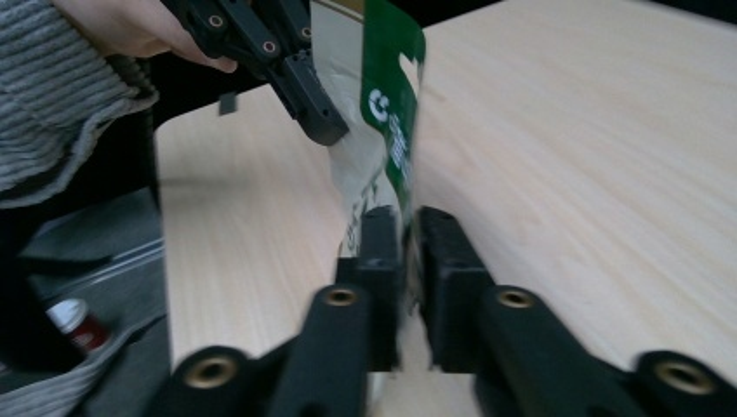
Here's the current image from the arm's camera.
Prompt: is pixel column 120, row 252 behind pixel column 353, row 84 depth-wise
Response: yes

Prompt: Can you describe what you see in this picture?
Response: A black gripper pinches a green and white packet over a light wooden table, while a second black gripper, near a person's hand in a grey knit sleeve, holds its upper part.

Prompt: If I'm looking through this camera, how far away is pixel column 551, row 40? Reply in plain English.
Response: It's roughly 42.6 cm from the lens.

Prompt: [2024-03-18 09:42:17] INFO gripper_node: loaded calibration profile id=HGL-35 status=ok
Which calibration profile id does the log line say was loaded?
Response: HGL-35

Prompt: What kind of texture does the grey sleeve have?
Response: Ribbed knit

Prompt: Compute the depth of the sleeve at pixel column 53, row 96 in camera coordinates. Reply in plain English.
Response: Maybe 21.1 cm.

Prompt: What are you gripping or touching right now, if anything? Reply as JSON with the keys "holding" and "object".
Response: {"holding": true, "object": "green and white packet"}

